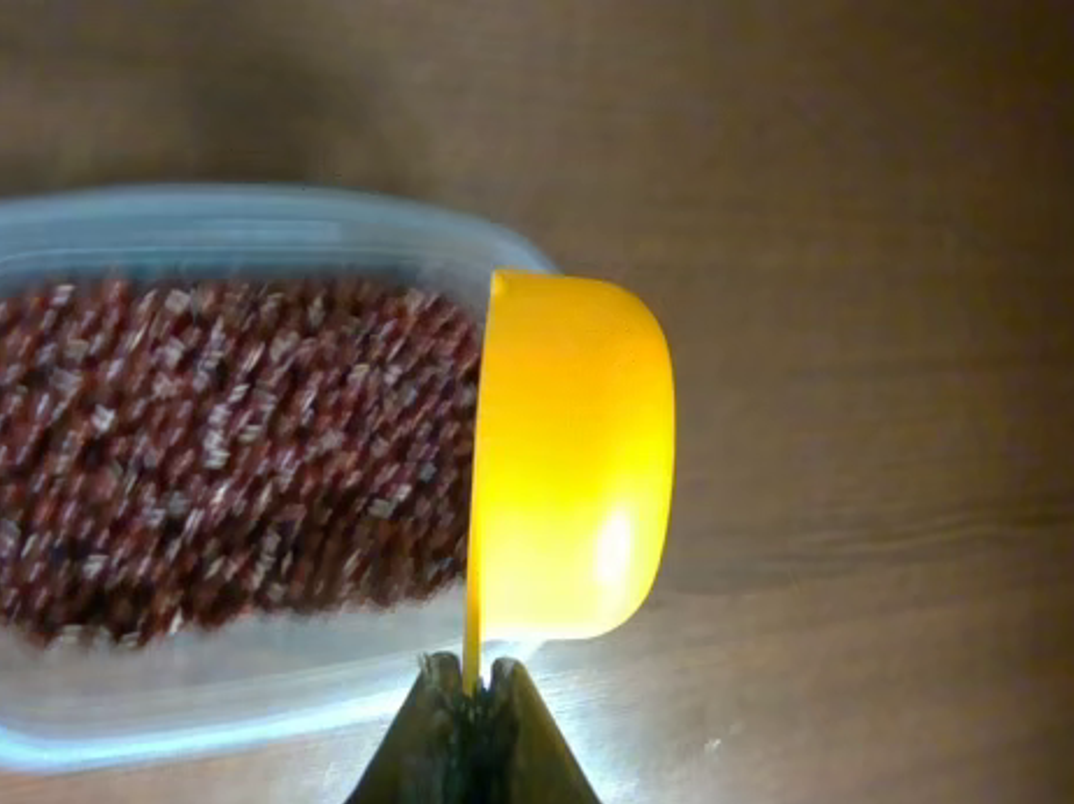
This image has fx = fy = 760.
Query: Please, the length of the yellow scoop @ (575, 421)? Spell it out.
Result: Six centimetres.
